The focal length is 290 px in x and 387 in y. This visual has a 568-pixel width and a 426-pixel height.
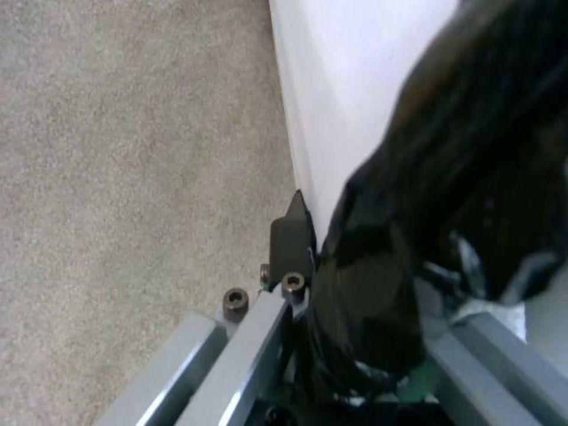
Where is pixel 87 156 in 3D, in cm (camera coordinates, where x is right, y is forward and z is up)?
(-17.2, 25.2, 3.6)

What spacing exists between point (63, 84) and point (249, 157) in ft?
0.600

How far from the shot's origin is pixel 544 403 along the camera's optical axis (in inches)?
2.42

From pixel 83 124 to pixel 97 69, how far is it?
0.126 ft

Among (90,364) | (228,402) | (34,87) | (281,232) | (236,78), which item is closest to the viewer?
(228,402)

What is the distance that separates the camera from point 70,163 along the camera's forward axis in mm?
246

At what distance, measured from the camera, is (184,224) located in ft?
1.009

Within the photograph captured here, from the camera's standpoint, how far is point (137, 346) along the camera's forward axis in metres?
0.292

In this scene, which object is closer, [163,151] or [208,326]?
[208,326]

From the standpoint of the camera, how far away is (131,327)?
0.286 metres

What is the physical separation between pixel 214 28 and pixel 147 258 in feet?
0.631

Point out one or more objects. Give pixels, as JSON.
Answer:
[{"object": "black bag", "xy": [414, 237]}, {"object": "white outer wall", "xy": [355, 89]}]

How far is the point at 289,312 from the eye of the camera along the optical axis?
0.280 feet

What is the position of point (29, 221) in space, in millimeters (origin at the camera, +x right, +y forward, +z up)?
(-207, 233, -6)

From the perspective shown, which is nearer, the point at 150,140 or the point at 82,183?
the point at 82,183

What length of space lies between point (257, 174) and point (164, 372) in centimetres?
30.1

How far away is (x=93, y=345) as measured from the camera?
0.874ft

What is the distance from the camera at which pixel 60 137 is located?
9.46 inches
